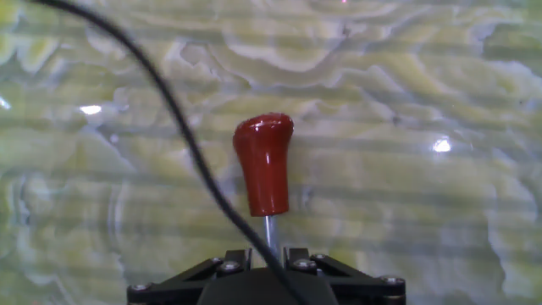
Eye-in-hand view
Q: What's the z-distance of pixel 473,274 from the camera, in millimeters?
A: 303 millimeters.
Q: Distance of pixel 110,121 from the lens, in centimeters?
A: 31.6 centimeters.
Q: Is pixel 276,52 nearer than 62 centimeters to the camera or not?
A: Yes.
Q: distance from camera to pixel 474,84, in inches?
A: 11.9 inches.
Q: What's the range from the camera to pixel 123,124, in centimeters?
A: 31.5 centimeters.
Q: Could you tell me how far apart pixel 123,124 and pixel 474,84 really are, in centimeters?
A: 28.4 centimeters.
